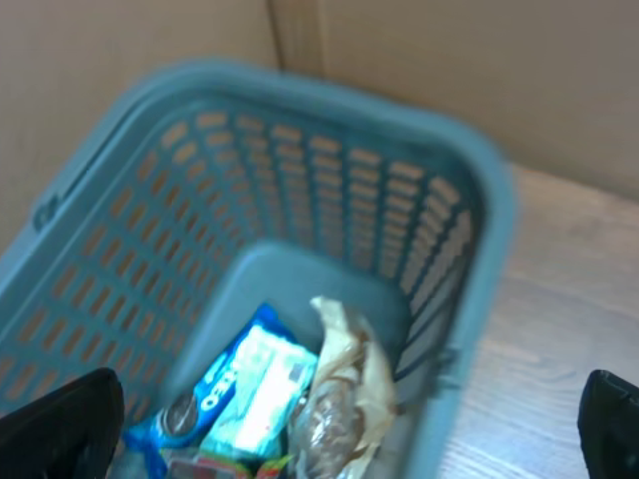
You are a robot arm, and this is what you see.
### In which direction and by how much should the end effector translate sideways to align with the basket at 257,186?
Approximately 0.093m to the left.

### what's the forward distance to the basket from the fingertips along the gripper's pointing direction
It's 0.367m.

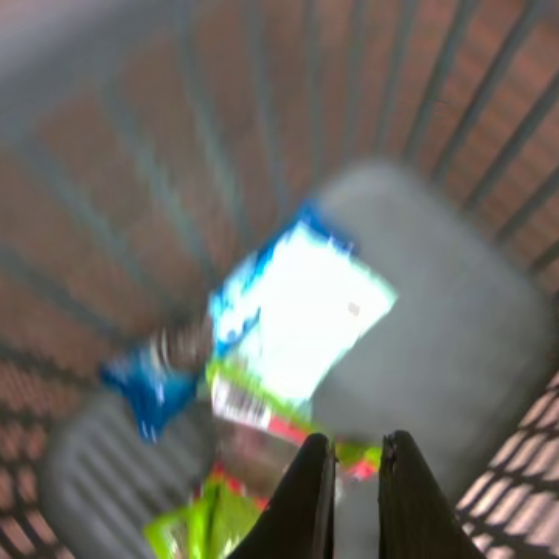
### In which direction and by how much should the end effector translate sideways to align with the green packet at 201,530?
Approximately 0.088m to the left.

### what's the forward distance to the green packet at 201,530 from the fingertips along the gripper's pointing direction
It's 0.130m.

